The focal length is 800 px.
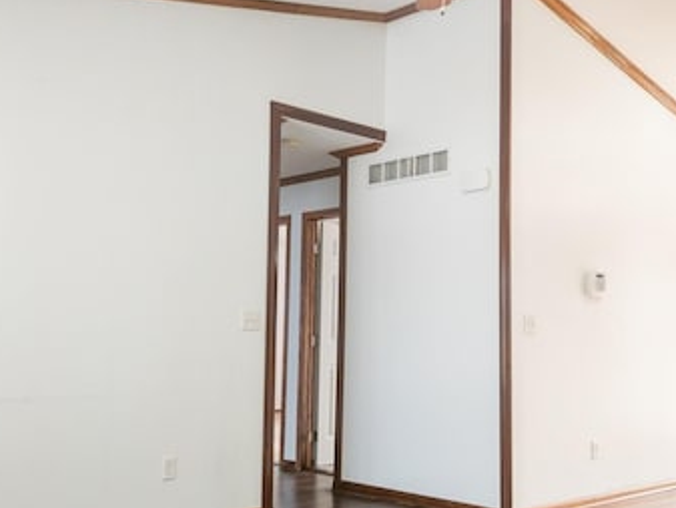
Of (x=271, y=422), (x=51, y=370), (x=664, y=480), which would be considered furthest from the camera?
(x=664, y=480)

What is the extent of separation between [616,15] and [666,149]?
1.45 meters

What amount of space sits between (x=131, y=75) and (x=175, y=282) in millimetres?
1168

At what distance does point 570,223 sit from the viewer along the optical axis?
17.3 feet

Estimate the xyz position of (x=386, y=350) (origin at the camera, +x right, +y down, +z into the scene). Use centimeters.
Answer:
(33, 66, 547)

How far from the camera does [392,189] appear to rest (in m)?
5.59

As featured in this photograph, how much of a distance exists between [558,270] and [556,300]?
0.20 m

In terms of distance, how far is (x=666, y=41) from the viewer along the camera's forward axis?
221 inches

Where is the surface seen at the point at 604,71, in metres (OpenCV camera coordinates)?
(1.94, -1.33, 5.73)

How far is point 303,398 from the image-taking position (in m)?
6.81

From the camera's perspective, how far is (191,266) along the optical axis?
4.64 meters

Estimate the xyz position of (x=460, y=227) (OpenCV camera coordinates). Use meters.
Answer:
(0.78, -0.17, 5.09)

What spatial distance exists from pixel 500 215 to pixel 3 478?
3.03 meters

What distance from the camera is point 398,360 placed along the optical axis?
5371 millimetres

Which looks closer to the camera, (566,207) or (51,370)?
(51,370)

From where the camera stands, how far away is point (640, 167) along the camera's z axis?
6010 millimetres

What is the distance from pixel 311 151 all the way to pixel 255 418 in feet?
7.33

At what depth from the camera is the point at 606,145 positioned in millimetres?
5665

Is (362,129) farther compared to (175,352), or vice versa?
(362,129)

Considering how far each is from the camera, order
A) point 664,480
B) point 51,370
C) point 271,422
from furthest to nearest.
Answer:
point 664,480, point 271,422, point 51,370

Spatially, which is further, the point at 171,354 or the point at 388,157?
the point at 388,157

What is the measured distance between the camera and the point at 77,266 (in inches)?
167

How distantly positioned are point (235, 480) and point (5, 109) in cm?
237
